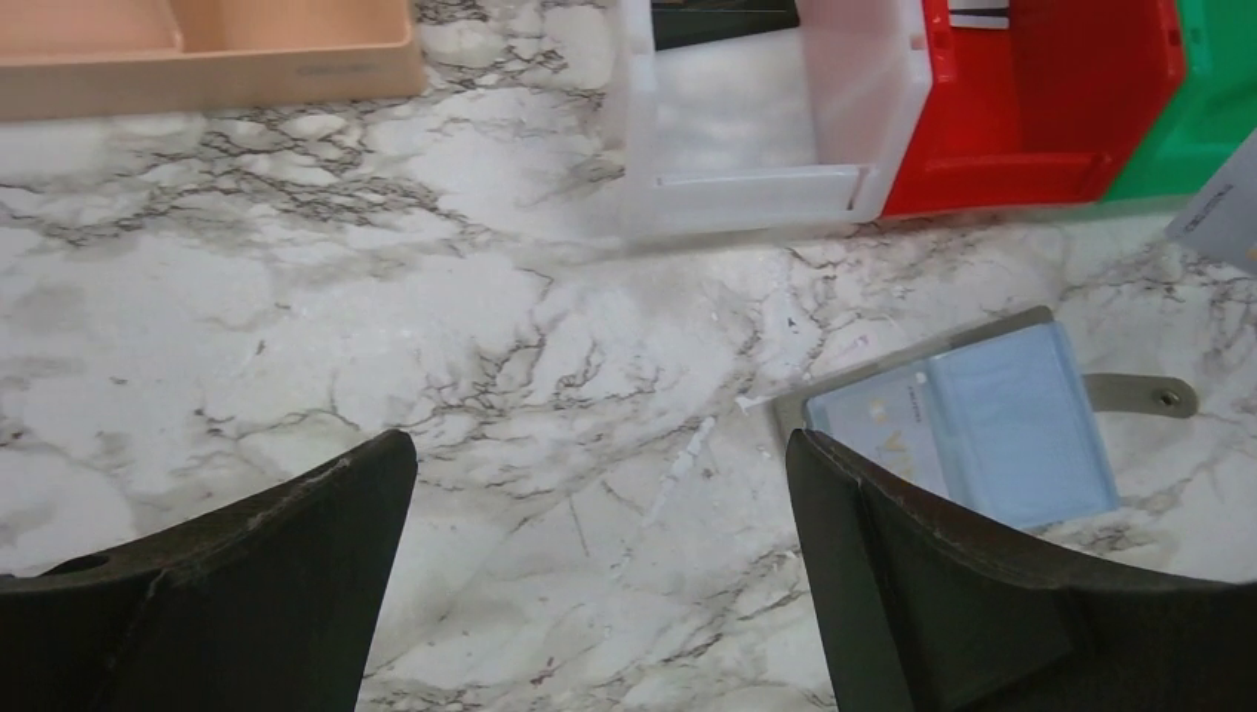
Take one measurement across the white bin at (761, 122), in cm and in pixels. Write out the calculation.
Physical size: about 13.8 cm
Opposite edges: (605, 117), (918, 117)
Apparent size = 918 - 605 = 313 px
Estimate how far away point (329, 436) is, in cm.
27.5
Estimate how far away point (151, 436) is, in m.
0.26
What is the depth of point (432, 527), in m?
0.28
